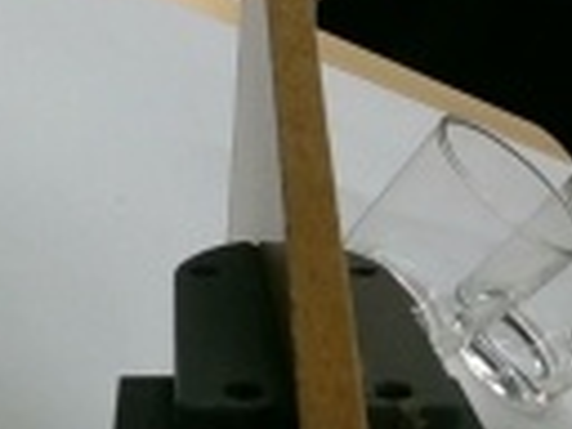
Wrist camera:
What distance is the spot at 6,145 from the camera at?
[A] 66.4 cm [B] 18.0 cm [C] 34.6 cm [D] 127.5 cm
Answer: C
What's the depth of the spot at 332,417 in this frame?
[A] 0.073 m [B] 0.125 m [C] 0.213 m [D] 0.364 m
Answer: A
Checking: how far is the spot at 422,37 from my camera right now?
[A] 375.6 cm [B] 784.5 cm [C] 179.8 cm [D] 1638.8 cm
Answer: C
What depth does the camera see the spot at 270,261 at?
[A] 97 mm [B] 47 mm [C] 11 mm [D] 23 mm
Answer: A
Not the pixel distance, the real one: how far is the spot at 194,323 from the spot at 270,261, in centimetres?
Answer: 1.0 cm
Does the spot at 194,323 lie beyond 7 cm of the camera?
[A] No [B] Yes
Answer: B
